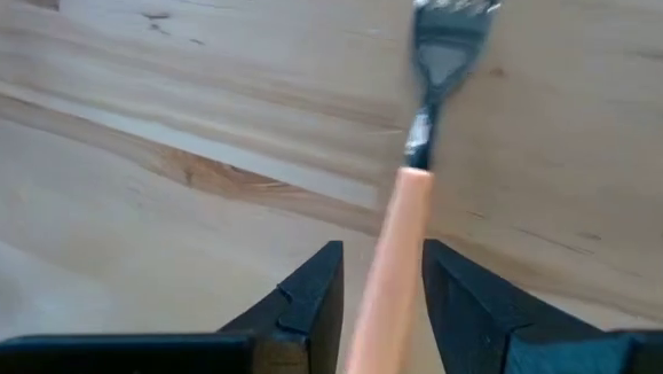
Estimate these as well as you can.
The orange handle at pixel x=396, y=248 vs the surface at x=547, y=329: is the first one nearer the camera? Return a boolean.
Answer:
False
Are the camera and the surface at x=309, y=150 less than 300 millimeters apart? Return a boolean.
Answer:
True
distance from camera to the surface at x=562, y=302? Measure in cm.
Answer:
About 12.8 centimeters.
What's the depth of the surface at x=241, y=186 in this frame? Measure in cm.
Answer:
That's 16.2 centimeters.
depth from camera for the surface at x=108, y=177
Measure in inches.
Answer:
The camera is 7.4 inches from the surface at x=108, y=177.
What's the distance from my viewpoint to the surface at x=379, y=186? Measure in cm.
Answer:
Its depth is about 14.0 centimeters.
